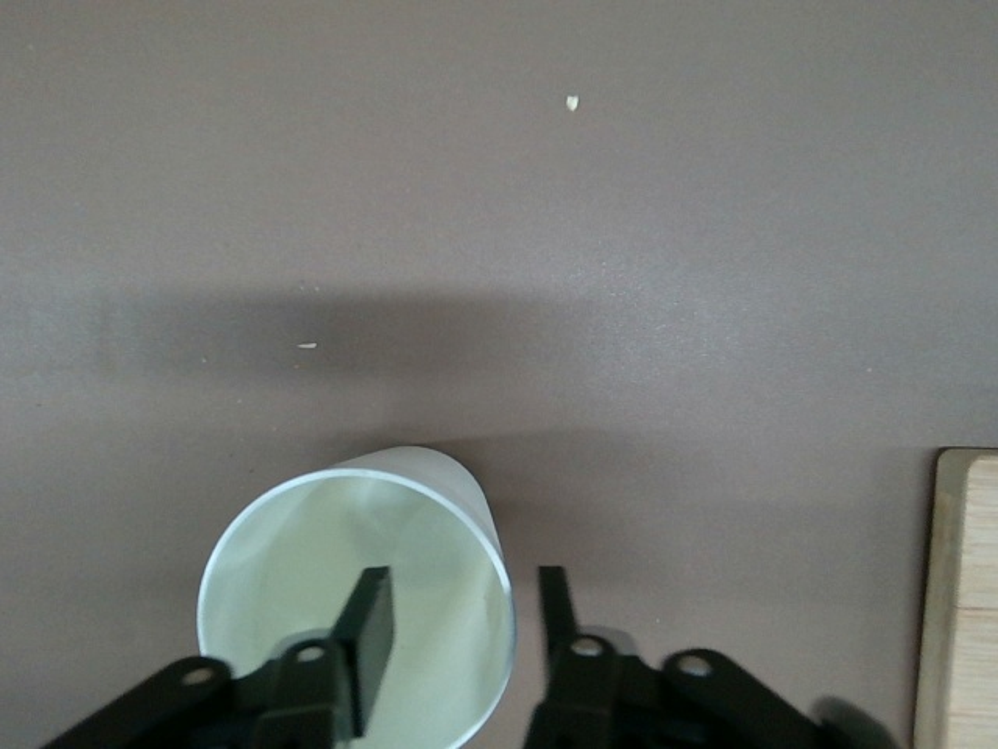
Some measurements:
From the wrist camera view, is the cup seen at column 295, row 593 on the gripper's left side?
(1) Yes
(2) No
(1) Yes

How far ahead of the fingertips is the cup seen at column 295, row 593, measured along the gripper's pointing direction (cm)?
1.3 cm.

